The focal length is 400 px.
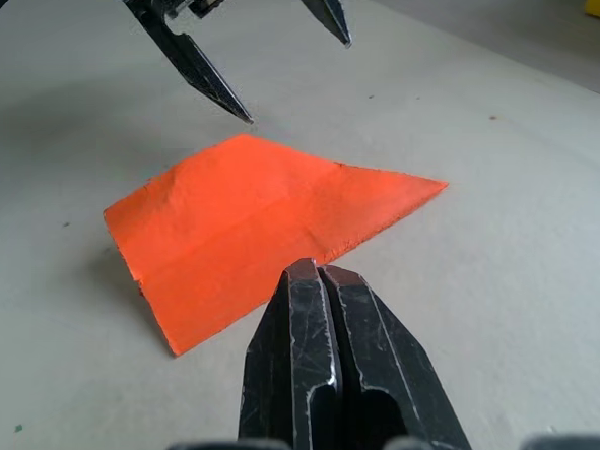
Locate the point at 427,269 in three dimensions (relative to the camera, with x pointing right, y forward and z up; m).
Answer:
(0.054, 0.170, -0.019)

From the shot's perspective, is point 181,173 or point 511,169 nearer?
point 181,173

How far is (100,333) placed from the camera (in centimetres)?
16.6

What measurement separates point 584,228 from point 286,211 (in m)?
0.13

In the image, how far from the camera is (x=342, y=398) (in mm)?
60

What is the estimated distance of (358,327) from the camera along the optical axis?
0.07 metres

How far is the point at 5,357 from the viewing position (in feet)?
0.54

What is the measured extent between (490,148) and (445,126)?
0.095 ft

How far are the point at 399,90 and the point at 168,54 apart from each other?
14.1cm

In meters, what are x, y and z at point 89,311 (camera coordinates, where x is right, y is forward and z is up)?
(-0.094, 0.174, -0.039)

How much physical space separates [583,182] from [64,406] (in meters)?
0.25

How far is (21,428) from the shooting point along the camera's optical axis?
144 millimetres

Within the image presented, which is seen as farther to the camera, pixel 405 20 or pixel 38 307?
pixel 405 20

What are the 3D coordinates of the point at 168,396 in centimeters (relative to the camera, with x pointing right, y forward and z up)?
(-4.9, 14.6, -6.4)

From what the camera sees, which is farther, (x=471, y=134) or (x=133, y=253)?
(x=471, y=134)

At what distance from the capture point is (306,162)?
0.639 feet

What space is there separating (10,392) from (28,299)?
1.74 inches

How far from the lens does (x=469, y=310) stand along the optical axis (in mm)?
155

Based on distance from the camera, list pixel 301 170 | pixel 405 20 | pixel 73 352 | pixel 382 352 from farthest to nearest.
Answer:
pixel 405 20, pixel 301 170, pixel 73 352, pixel 382 352

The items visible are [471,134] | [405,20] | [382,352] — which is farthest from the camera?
[405,20]

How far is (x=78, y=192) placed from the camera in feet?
0.74

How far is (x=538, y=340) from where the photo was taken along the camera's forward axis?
14.4 cm

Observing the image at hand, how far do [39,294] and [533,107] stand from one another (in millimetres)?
280
